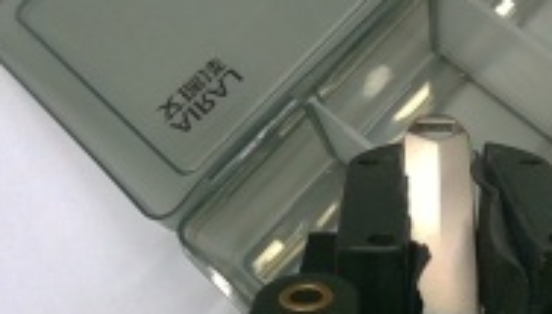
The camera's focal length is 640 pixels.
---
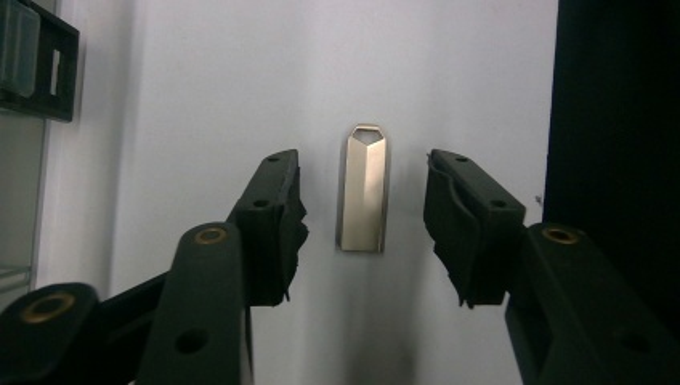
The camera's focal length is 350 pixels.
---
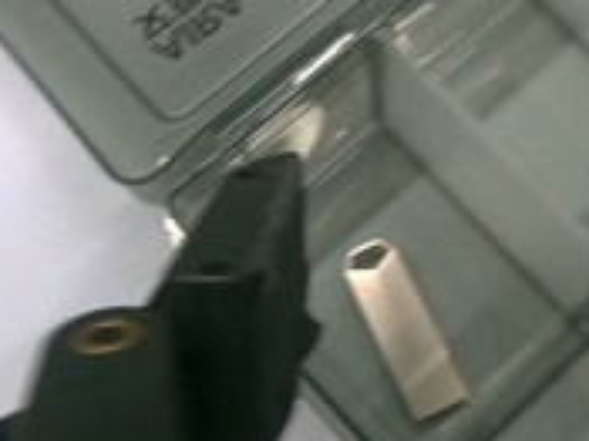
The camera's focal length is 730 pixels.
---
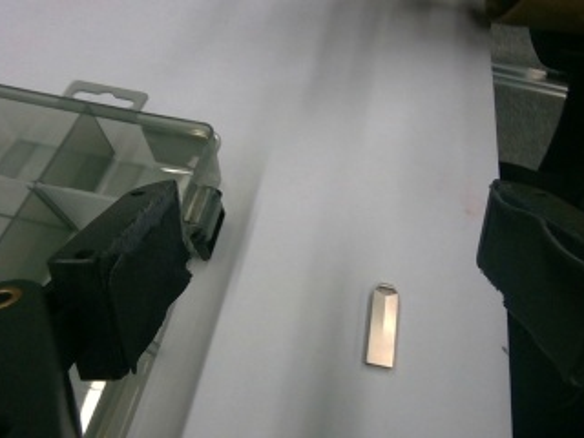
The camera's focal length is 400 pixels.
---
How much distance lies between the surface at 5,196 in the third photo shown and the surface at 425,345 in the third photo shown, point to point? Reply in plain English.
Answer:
I get 9.9 cm.
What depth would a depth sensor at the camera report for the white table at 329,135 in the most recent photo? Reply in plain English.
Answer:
The white table at 329,135 in the most recent photo sits about 24.0 cm away.
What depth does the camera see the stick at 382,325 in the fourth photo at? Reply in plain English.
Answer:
Its depth is about 18.1 cm.
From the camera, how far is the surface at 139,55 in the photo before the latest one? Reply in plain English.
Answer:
I'd estimate 16.2 cm.
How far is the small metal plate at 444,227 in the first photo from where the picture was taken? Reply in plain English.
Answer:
Depth: 9.4 cm.
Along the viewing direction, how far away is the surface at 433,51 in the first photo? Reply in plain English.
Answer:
The depth is 20.7 cm.
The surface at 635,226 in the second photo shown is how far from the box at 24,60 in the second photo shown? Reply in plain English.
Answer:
I get 18.0 cm.
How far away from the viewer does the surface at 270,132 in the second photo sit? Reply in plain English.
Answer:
Looks like 10.8 cm.
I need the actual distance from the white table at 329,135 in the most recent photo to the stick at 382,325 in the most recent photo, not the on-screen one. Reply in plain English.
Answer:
approx 11.7 cm
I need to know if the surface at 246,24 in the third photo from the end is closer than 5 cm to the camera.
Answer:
no
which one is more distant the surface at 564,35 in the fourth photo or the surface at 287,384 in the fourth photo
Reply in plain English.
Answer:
The surface at 564,35 in the fourth photo, I'd say.
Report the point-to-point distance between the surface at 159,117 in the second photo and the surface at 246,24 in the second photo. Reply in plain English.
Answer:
Best guess: 3.9 cm.
